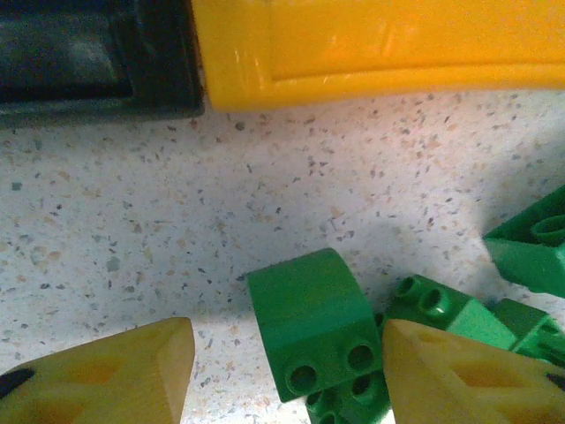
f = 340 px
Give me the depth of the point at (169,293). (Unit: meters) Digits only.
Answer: 0.116
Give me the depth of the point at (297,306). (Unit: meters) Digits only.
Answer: 0.101
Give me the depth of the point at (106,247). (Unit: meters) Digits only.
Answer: 0.113
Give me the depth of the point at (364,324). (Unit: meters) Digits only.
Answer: 0.095
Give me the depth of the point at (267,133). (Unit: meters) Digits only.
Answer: 0.118
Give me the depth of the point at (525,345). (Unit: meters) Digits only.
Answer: 0.109
